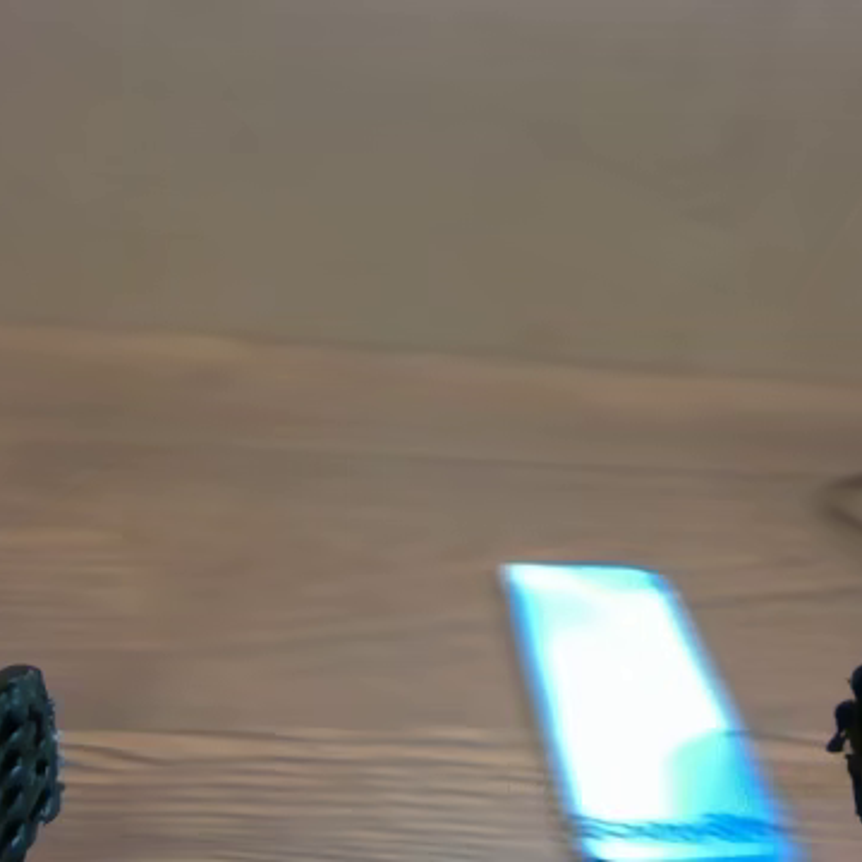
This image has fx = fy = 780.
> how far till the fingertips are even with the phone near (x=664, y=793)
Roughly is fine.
approx. 130 mm
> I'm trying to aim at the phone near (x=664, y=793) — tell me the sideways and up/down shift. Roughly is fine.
right: 88 mm, down: 176 mm
